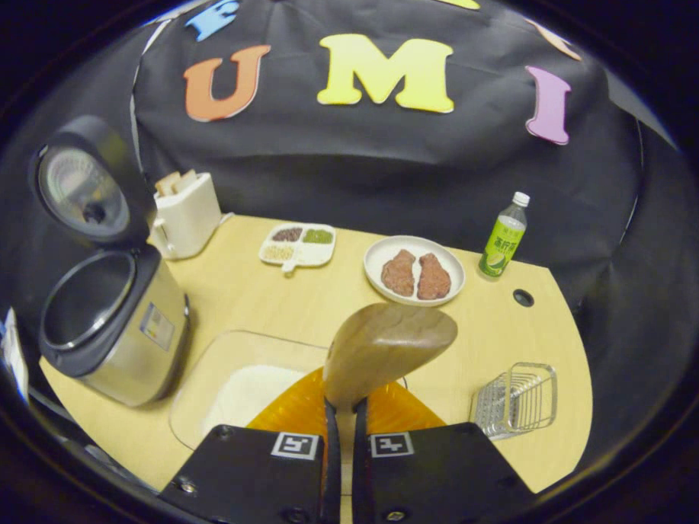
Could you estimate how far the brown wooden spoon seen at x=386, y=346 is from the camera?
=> 2.8 in
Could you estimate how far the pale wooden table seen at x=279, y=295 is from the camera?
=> 16.9 in
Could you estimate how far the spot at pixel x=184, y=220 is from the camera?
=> 17.1 in
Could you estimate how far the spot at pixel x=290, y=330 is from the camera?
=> 14.4 in
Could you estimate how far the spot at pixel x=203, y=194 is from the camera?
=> 20.0 in
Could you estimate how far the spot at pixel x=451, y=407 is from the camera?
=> 10.1 in
